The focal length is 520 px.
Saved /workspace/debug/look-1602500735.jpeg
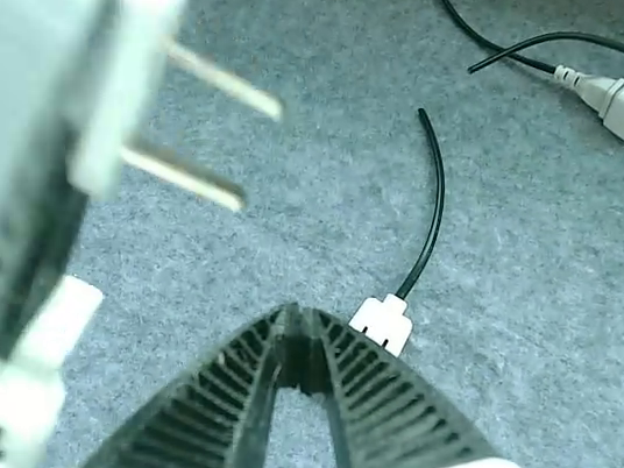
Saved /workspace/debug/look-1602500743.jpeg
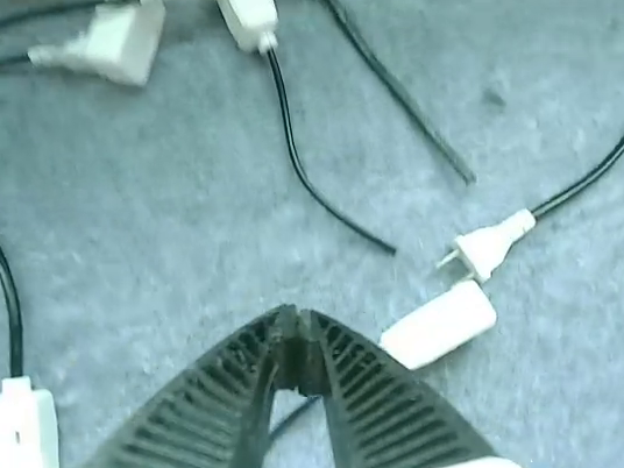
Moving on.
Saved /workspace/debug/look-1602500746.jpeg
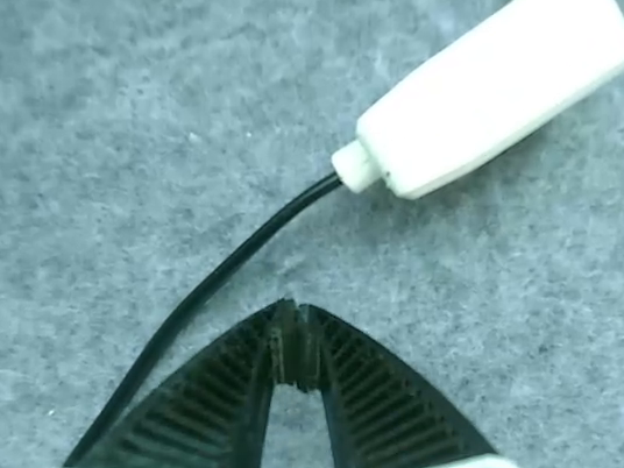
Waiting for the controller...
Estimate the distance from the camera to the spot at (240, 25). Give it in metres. 0.118 m.
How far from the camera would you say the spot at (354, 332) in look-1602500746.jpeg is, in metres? 0.112 m.
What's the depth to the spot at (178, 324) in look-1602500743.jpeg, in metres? 0.260 m.
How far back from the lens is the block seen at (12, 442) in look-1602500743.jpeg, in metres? 0.244 m.
